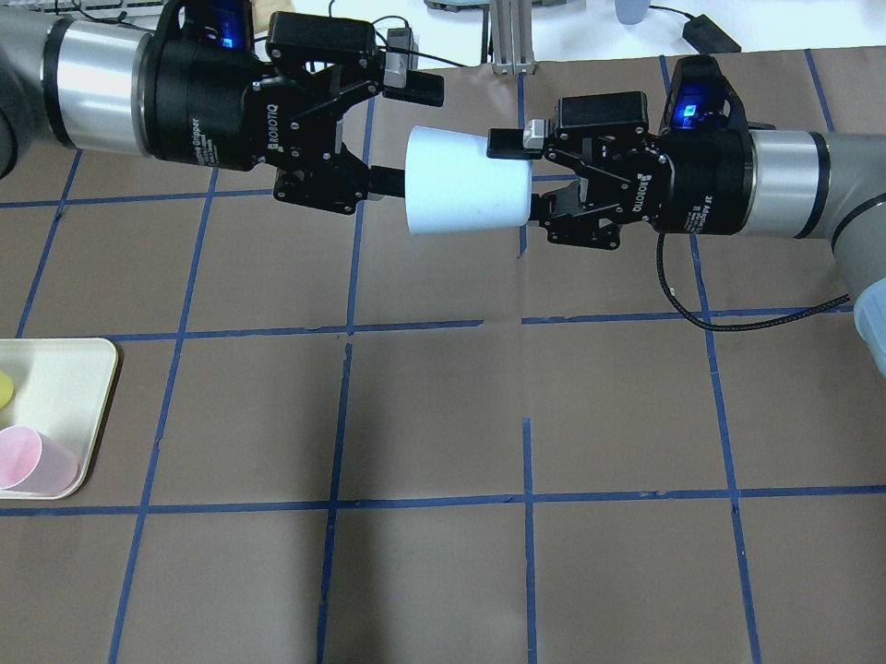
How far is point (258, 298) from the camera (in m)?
0.923
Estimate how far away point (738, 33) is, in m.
1.181
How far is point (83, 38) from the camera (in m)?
0.363
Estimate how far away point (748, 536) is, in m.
0.754
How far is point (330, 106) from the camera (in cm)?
39.4
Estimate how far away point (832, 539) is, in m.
0.746
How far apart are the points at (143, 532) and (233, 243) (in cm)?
41.5
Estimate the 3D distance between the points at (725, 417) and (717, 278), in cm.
20.1
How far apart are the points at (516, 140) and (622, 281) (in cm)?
49.7
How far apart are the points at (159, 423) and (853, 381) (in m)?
0.909
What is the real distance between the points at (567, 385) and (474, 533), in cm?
21.9
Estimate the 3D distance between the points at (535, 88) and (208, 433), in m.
0.715
